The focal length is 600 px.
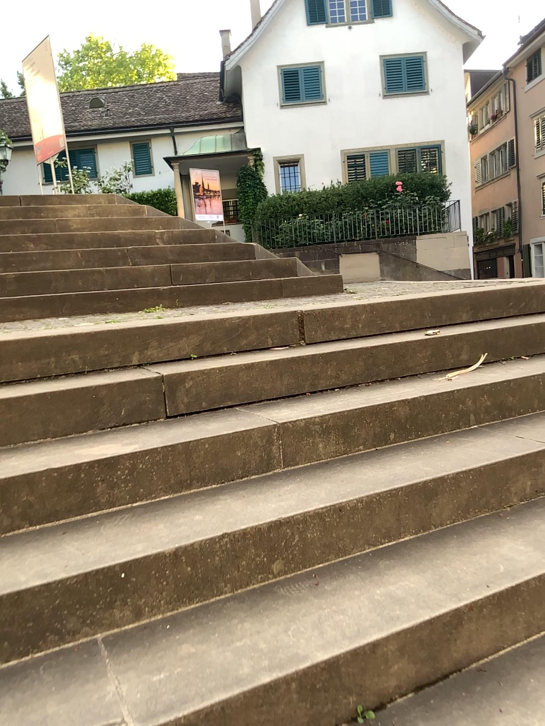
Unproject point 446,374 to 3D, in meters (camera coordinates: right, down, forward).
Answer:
(0.67, 0.07, 2.33)

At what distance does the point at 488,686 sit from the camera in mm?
1229

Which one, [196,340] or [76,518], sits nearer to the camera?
[76,518]

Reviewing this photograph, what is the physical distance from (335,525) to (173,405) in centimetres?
73

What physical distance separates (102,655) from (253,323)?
1.49m

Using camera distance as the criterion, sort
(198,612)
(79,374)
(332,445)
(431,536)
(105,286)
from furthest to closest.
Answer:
(105,286)
(79,374)
(332,445)
(431,536)
(198,612)

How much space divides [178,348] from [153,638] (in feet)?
3.98

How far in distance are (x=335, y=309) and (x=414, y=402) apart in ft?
2.49

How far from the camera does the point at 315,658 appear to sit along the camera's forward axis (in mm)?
1112

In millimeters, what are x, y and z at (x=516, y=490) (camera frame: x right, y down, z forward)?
(723, 400, 1781)

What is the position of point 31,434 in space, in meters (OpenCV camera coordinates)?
(-0.71, 0.23, 1.79)

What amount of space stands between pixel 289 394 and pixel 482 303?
1241 millimetres

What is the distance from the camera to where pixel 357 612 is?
1.27 meters

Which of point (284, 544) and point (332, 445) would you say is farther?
point (332, 445)

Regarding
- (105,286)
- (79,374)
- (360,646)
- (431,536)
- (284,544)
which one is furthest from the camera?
(105,286)

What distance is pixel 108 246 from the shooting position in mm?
4453

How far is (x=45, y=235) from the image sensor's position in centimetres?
451

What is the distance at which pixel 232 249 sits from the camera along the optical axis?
15.5ft

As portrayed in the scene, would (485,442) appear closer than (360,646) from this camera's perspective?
No

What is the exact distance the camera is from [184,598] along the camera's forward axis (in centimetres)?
135

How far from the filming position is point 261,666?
1.10 metres

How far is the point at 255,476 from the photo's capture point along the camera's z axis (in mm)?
1759

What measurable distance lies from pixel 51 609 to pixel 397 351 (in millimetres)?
1623
